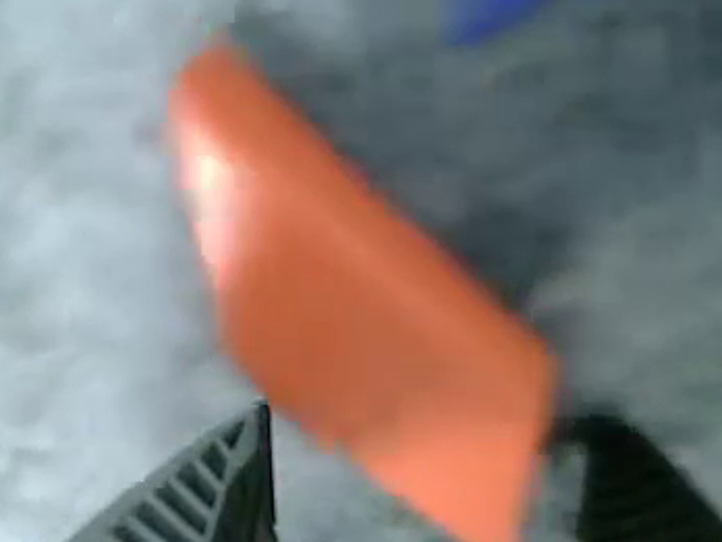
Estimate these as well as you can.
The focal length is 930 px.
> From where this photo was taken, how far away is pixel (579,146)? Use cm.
approximately 8.6 cm
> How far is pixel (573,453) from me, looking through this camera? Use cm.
approximately 12.0 cm
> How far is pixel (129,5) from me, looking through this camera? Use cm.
approximately 8.3 cm
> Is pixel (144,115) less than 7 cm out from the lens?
no
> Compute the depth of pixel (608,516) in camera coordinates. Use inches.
approximately 3.9 in
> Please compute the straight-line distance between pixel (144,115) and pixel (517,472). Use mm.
approximately 57 mm
